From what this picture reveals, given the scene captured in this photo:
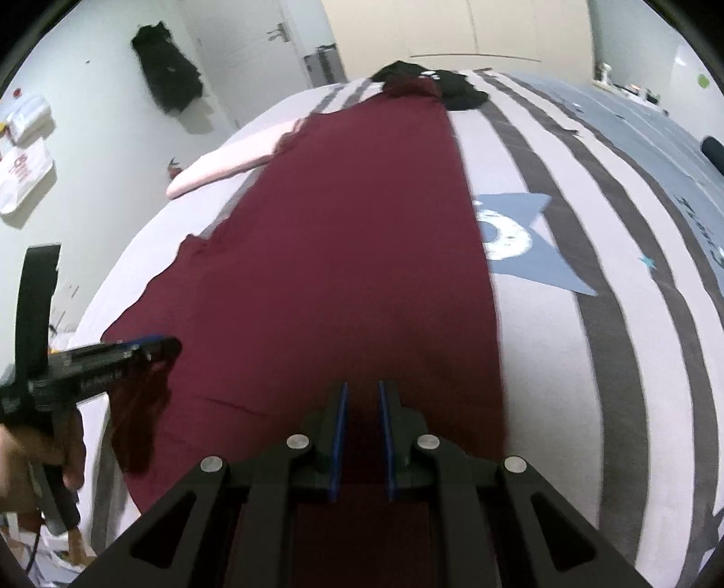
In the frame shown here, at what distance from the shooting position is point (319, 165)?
34.0 cm

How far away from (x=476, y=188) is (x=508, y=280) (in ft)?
0.39

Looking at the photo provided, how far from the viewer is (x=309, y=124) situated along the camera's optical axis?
1.605 feet

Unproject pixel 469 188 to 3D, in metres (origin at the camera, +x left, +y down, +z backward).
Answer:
(-0.102, -0.102, -0.244)

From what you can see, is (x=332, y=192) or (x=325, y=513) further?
(x=332, y=192)

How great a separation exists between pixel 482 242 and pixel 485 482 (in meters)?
0.17

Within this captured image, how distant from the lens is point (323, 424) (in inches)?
3.36

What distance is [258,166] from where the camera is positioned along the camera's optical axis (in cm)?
44.5

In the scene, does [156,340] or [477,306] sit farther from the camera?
[156,340]

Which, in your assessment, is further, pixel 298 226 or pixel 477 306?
pixel 298 226

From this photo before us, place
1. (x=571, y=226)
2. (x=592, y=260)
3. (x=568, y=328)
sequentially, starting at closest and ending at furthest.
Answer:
(x=568, y=328) → (x=592, y=260) → (x=571, y=226)

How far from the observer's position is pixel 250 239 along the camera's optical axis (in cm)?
26.2

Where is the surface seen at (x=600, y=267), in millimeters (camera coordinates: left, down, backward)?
(-181, -25, -158)

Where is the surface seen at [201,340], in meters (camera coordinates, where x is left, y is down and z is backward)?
(0.128, 0.036, -0.199)

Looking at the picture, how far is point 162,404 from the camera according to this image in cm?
16.9

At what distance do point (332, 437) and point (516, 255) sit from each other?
0.17 m

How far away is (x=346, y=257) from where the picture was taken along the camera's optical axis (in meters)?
0.21

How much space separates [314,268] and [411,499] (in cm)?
17.8

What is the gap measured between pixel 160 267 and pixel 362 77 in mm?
1636

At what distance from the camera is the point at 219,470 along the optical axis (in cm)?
6.0

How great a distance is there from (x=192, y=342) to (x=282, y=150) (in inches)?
14.14

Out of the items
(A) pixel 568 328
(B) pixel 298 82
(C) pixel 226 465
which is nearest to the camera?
(C) pixel 226 465

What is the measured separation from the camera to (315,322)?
18.3cm
